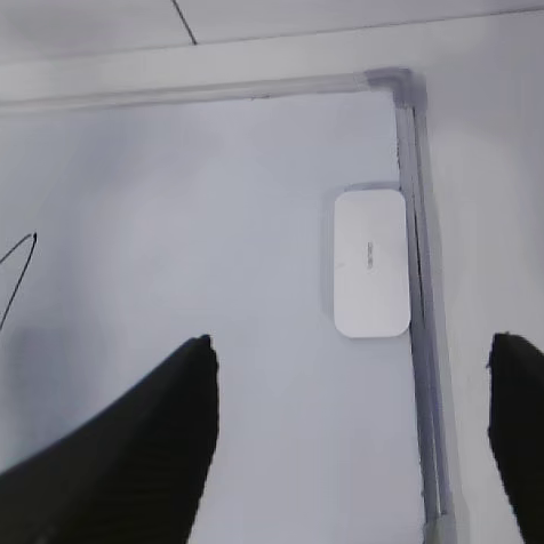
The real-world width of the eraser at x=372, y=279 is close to 63mm.
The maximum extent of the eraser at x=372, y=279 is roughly 133mm.
